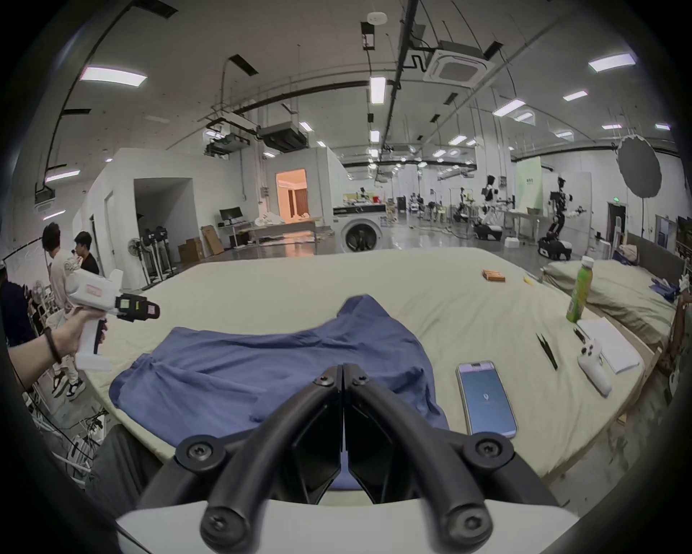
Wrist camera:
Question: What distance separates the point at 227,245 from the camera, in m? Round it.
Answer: I'd estimate 5.84 metres.

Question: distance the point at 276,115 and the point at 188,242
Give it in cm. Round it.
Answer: My estimate is 597 centimetres.

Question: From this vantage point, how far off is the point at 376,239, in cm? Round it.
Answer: Its depth is about 227 centimetres.

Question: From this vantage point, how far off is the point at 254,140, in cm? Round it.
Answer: 561 centimetres.

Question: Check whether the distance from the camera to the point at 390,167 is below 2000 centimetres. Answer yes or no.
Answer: Yes

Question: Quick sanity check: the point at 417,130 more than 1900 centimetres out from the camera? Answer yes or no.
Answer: No

